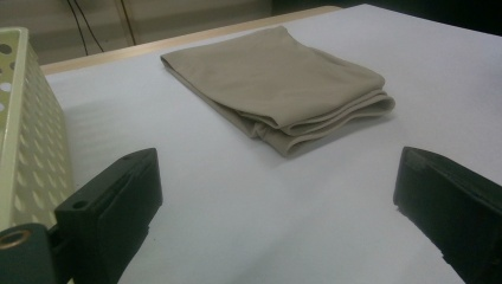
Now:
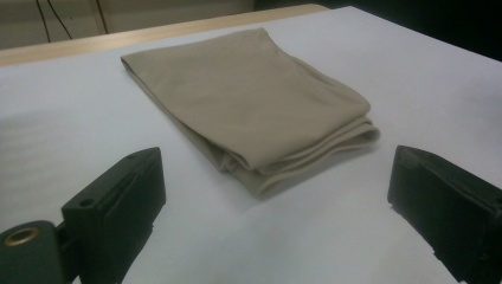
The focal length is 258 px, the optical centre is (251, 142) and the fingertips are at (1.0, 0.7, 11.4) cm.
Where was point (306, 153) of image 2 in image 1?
[326, 118]
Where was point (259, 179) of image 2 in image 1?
[286, 139]
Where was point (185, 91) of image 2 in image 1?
[217, 79]
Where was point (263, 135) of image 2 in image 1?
[287, 103]
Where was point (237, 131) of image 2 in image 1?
[264, 104]
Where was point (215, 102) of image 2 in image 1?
[243, 85]
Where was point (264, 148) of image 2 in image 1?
[289, 111]
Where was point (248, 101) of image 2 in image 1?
[272, 82]
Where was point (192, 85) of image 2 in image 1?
[223, 74]
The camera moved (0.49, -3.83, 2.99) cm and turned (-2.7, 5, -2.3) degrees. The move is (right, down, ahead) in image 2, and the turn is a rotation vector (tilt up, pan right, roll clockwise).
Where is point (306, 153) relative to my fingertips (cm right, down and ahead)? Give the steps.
Same point in image 1: (326, 118)
Lens distortion: small
Without the rotation = (326, 118) rotated by (2.7, -5, 2.3) degrees = (304, 109)
Parallax in y = 109 - 153 = -44 px
Pixels from centre = 109 - 142 = -33 px
Depth = (focal length × move down - pixels from centre × move ahead) / parallax = (258 × (-3.83) - (-33) × 2.99) / (-44) = (-988.14 - (-98.67)) / (-44) = -889.47 / (-44) = 20.2 cm
Right of the camera = (x - centre x) × depth / focal length = (306 - 251) × 20.2 / 258 = 4.3 cm
Down from the camera = (y - centre y) × depth / focal length = (153 - 142) × 20.2 / 258 = 0.9 cm
From the fingertips = (right, down, depth) - fingertips = (4.3, 0.9, 20.2) - (1.0, 0.7, 11.4) = (3.3, 0.2, 8.8) cm
If I closed now, would that point be between the fingertips? no
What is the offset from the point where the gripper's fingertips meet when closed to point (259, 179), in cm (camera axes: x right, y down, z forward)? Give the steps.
Same point in image 1: (286, 139)
Lens distortion: small
Without the rotation = (286, 139) rotated by (2.7, -5, 2.3) degrees = (264, 128)
Parallax in y = 128 - 179 = -51 px
Pixels from centre = 128 - 142 = -14 px
Depth = (focal length × move down - pixels from centre × move ahead) / parallax = (258 × (-3.83) - (-14) × 2.99) / (-51) = (-988.14 - (-41.86)) / (-51) = -946.28 / (-51) = 18.6 cm
Right of the camera = (x - centre x) × depth / focal length = (259 - 251) × 18.6 / 258 = 0.6 cm
Down from the camera = (y - centre y) × depth / focal length = (179 - 142) × 18.6 / 258 = 2.7 cm
From the fingertips = (right, down, depth) - fingertips = (0.6, 2.7, 18.6) - (1.0, 0.7, 11.4) = (-0.4, 2.0, 7.2) cm
If I closed now, would that point be between the fingertips? no
